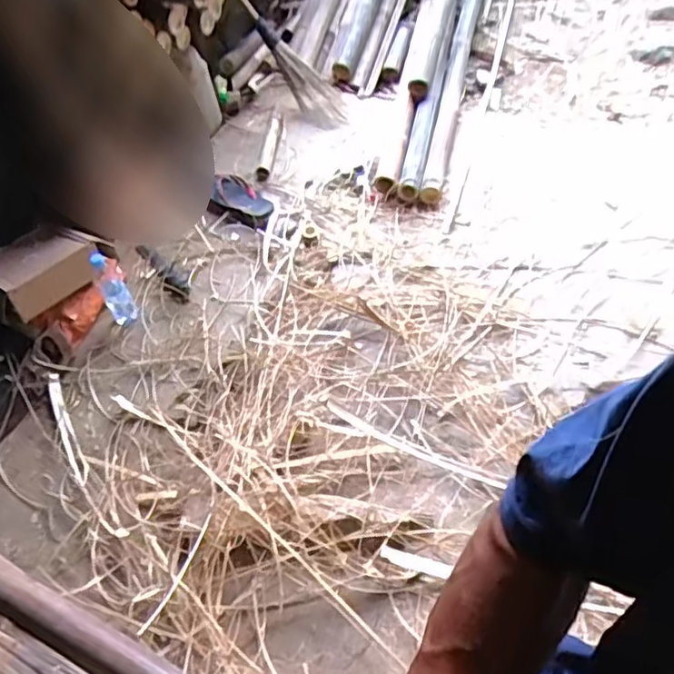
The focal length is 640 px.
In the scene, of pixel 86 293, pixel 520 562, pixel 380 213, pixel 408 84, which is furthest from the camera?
pixel 408 84

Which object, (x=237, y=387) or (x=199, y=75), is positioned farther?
(x=199, y=75)

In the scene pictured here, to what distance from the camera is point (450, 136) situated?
2042mm

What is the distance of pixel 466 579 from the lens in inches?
15.34

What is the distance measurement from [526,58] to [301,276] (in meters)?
1.31

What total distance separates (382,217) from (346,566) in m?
1.03

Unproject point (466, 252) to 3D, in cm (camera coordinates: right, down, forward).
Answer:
(37.4, -24.3, 184.3)

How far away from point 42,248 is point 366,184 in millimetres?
956

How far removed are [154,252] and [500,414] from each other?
108.4 centimetres

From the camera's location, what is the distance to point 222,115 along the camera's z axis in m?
2.16

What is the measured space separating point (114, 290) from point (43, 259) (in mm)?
195

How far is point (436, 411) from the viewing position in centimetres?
152.7

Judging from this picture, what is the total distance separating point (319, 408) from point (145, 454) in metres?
0.42

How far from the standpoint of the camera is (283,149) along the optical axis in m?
2.08

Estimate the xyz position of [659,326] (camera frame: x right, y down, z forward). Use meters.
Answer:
(0.816, -0.026, 1.613)

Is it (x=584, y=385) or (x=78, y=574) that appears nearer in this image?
(x=78, y=574)

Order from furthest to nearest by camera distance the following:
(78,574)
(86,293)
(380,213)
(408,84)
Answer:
(408,84), (380,213), (86,293), (78,574)

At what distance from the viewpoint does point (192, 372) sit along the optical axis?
1.62 metres

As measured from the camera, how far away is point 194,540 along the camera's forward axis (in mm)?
1342

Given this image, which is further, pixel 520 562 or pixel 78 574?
pixel 78 574

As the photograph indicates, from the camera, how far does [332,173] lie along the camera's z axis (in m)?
2.03

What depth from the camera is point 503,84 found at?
2300 millimetres

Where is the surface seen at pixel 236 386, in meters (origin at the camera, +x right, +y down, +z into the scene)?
(-0.248, 0.123, 1.579)
